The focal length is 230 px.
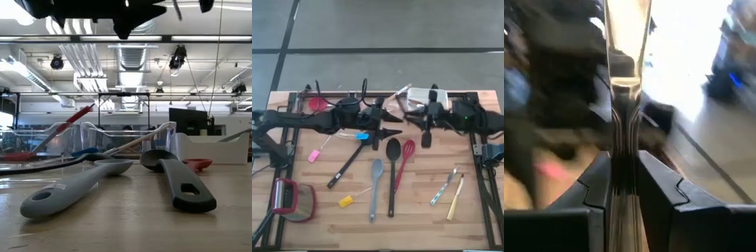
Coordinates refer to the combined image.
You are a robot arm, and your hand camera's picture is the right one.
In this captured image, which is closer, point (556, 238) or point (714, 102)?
point (556, 238)

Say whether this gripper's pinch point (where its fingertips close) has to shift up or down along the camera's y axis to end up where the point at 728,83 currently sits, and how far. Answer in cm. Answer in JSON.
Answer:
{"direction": "up", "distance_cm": 68.5}

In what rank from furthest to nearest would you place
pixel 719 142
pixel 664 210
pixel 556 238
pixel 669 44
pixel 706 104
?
pixel 669 44 > pixel 706 104 > pixel 719 142 > pixel 664 210 > pixel 556 238

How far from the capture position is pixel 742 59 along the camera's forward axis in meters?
3.71

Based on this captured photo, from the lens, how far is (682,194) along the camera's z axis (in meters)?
0.07

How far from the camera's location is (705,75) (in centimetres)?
401.1

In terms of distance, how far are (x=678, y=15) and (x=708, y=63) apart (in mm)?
940

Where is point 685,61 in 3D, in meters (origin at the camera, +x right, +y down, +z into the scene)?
(0.952, -1.113, 4.065)

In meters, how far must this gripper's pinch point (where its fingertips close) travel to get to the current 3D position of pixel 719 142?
2.75

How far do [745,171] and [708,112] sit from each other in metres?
1.32

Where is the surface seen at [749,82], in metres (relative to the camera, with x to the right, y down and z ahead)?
(1.822, -0.675, 3.696)

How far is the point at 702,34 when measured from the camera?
386.7cm

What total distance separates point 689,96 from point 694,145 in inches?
57.19

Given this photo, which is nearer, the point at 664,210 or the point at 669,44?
the point at 664,210

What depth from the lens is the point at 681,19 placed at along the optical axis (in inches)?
152.72

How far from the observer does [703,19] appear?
3804 millimetres

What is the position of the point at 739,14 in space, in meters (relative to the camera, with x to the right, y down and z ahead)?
(1.657, -1.692, 3.628)

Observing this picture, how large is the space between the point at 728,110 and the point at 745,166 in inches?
56.33

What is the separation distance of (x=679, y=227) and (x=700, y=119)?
3.24 metres

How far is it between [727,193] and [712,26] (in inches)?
114.11

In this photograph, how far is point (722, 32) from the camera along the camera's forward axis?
3731 mm

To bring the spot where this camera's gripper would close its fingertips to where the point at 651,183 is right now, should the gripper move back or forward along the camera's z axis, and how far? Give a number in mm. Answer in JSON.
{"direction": "back", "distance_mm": 29}

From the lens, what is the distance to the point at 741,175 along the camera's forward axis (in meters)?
2.18

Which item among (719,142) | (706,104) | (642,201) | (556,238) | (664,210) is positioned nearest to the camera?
(556,238)

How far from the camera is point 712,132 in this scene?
285.9cm

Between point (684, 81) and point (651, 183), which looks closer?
point (651, 183)

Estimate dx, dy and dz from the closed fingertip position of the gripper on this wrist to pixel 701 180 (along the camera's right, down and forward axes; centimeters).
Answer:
(61.3, 45.6, 193.1)
